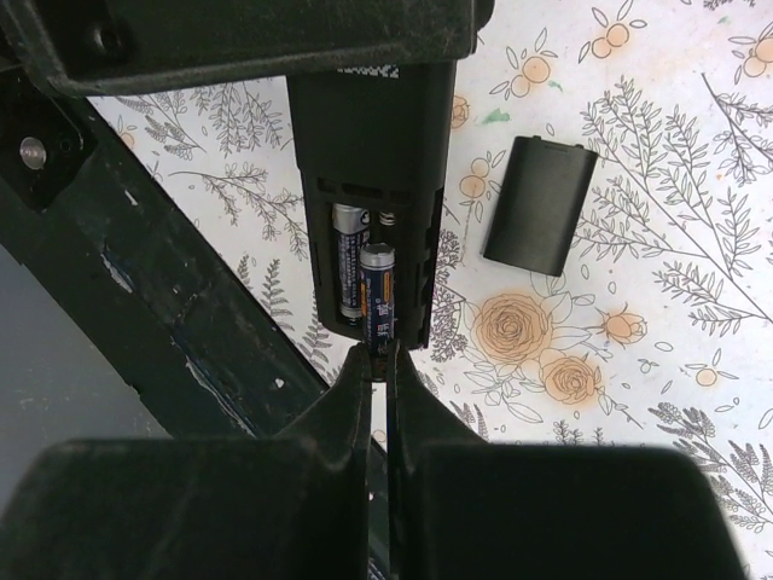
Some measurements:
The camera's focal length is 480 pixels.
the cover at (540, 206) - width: 3.9 centimetres
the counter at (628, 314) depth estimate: 23.7 centimetres
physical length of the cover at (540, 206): 6.1 centimetres
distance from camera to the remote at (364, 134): 11.0 centimetres
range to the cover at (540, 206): 22.9 centimetres
